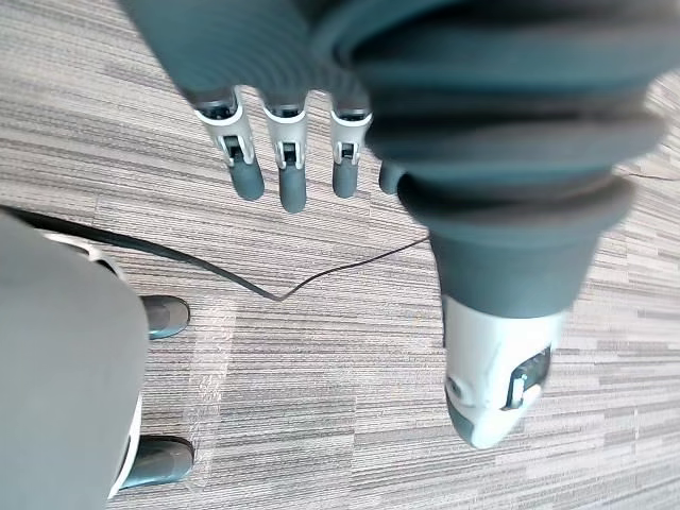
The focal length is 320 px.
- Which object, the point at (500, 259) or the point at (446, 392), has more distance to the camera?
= point at (446, 392)
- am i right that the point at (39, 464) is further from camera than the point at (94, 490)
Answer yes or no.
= No
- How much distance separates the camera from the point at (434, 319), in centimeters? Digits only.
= 73.9
